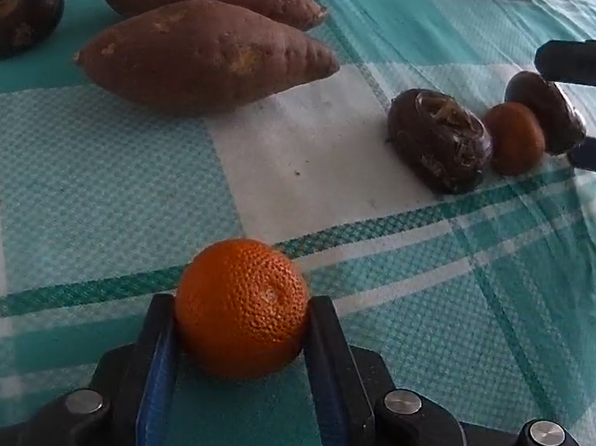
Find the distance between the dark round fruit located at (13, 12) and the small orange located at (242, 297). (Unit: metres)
about 0.132 m
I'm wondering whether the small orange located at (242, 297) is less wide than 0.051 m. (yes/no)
yes
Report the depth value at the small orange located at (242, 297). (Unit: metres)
about 0.105 m
